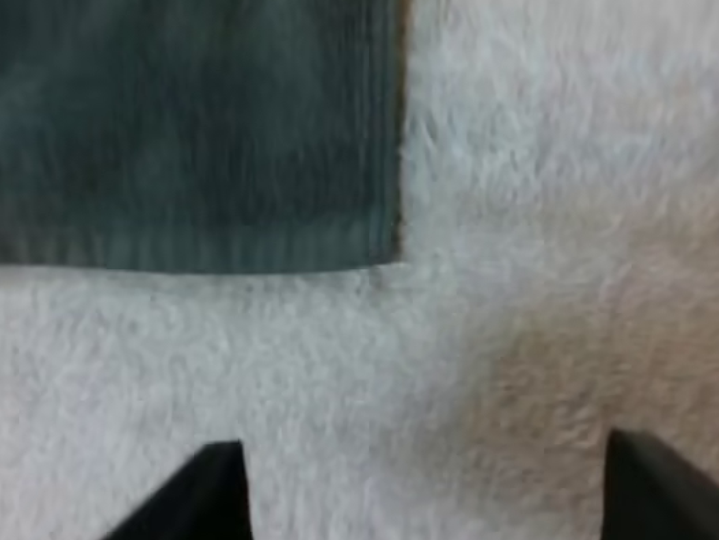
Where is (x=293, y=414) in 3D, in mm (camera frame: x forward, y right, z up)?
(249, -20, -44)

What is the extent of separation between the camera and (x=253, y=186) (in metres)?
0.255

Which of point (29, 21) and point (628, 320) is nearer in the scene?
point (628, 320)

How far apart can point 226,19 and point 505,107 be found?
0.090 metres

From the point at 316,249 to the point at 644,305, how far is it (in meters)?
0.094

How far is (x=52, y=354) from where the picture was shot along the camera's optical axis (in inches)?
10.90

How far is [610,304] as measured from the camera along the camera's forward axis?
0.222m

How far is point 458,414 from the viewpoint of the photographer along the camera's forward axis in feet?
0.764

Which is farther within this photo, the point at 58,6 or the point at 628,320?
the point at 58,6

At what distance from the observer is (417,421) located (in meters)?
0.237

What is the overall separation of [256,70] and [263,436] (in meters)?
0.111

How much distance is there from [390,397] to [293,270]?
0.158ft

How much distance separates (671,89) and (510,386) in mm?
90

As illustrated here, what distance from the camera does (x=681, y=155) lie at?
8.62 inches

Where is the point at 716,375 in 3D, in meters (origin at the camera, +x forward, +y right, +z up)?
(0.213, 0.092, -0.027)

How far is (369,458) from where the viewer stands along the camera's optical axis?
0.789 ft

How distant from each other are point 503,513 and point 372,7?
0.149 meters

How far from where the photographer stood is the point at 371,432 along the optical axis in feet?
0.790

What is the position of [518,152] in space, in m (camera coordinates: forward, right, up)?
(0.232, 0.044, 0.033)

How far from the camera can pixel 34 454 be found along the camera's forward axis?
27.6 centimetres
